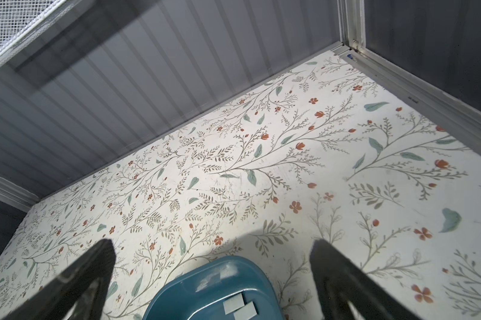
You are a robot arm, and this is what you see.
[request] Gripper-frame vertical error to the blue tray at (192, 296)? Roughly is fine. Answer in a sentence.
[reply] The gripper's vertical error to the blue tray at (192, 296), expressed in its own frame, is 0.20 m down.
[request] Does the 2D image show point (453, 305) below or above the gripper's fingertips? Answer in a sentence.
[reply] Point (453, 305) appears below the gripper's fingertips in the 2D image.
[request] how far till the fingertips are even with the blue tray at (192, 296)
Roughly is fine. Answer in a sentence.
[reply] Counting only the direction the gripper points, the blue tray at (192, 296) is ahead of the jaw tips by 0.08 m.
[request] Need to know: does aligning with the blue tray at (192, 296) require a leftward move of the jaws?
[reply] Yes.
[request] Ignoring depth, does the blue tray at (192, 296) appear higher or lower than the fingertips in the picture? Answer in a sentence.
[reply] In the picture, the blue tray at (192, 296) appears lower than the fingertips.
